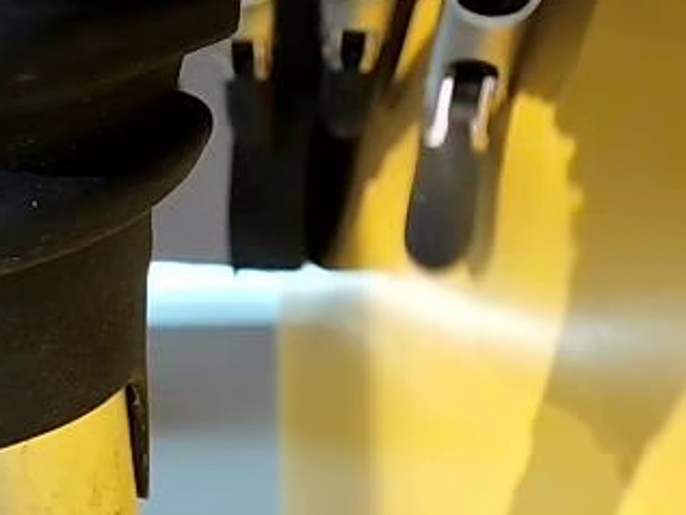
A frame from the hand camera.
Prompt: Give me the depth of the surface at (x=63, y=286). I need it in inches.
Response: Approximately 3 inches

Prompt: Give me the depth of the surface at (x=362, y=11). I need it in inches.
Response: Approximately 6 inches

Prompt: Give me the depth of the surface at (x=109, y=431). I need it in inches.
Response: Approximately 4 inches

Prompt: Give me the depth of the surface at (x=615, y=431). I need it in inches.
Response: Approximately 4 inches

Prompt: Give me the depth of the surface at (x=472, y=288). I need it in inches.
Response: Approximately 7 inches

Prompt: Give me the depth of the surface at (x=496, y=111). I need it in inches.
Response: Approximately 6 inches

